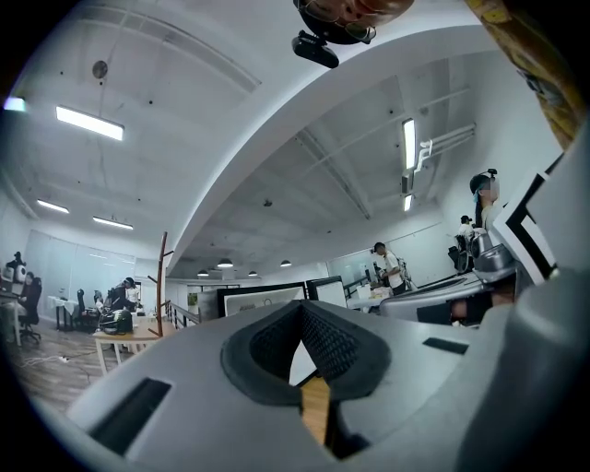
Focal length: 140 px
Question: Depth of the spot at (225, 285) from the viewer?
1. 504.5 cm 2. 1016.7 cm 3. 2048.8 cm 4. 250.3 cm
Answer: 1

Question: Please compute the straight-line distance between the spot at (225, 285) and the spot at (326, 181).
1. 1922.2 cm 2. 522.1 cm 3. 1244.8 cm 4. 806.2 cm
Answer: 2

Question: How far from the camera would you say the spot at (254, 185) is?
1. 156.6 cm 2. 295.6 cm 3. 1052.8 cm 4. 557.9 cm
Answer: 2

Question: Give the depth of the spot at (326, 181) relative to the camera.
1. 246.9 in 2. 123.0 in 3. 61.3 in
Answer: 2

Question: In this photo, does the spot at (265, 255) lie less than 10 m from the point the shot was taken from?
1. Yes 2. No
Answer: 1

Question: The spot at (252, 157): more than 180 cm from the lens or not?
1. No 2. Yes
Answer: 1

